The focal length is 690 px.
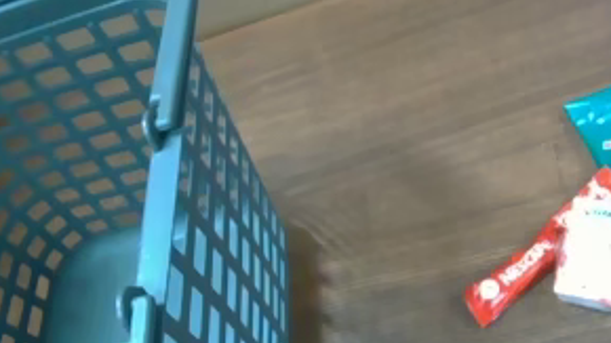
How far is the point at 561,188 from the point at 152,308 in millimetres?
380

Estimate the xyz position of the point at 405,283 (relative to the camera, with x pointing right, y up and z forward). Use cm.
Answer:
(8.1, -9.1, 54.6)

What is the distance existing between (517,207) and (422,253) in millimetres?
85

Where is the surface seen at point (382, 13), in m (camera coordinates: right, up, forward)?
(0.082, 0.166, 0.743)

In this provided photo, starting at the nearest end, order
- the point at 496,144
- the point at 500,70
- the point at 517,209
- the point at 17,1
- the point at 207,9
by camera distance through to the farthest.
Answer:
the point at 17,1, the point at 517,209, the point at 496,144, the point at 500,70, the point at 207,9

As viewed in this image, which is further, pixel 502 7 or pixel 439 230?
pixel 502 7

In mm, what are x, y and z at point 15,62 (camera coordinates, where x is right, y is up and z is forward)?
(-206, 77, 501)

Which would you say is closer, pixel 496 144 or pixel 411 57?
pixel 496 144

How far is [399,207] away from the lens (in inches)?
23.27

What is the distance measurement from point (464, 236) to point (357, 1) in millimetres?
331

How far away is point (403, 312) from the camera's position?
53.1 cm

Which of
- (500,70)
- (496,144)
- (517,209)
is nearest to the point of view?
(517,209)

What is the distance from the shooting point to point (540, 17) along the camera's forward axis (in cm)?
65.9

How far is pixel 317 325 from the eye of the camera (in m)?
0.552

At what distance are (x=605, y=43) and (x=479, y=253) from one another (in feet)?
0.770

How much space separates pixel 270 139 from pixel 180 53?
1.087ft

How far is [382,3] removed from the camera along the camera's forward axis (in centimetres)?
75.2

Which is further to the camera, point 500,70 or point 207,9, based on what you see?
point 207,9

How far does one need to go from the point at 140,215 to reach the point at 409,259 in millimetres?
257

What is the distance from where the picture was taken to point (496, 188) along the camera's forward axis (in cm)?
56.8

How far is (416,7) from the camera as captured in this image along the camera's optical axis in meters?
0.730

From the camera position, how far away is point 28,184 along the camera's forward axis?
601 millimetres

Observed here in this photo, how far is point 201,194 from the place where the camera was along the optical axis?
1.246ft
